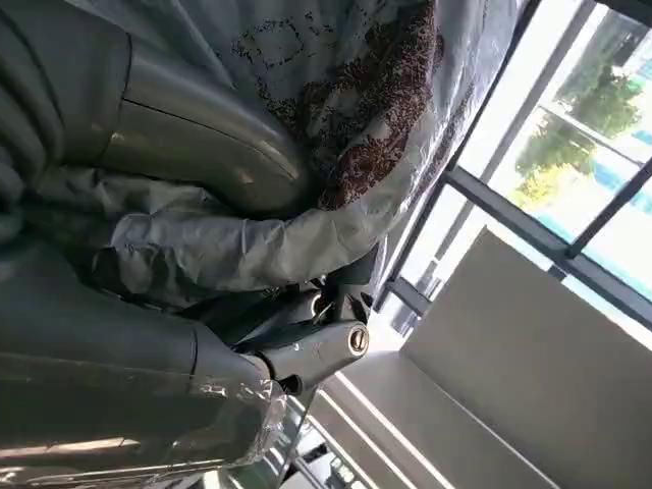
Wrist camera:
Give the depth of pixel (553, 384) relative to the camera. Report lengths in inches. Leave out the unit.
115.2
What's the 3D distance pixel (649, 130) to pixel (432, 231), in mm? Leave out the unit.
1525
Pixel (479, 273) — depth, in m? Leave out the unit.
2.936
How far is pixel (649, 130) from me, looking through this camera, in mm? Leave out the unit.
2222
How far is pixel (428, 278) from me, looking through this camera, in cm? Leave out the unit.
366.0
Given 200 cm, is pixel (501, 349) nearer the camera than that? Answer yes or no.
No.
